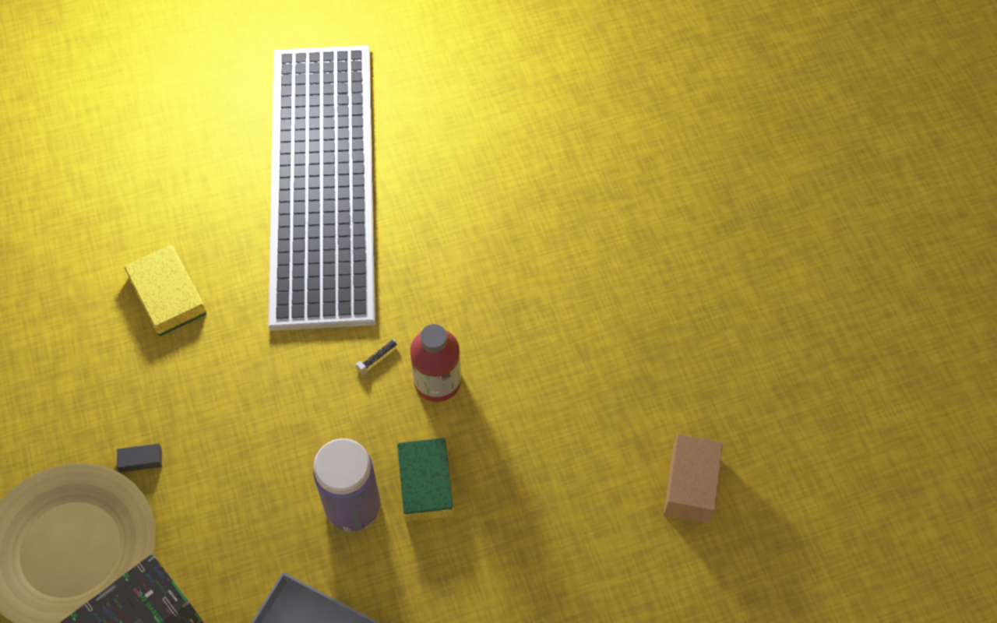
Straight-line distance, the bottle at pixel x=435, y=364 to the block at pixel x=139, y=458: 36 centimetres.
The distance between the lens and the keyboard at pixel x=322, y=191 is 172 centimetres.
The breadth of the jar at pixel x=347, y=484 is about 6 centimetres.
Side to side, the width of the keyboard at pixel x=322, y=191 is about 13 centimetres.
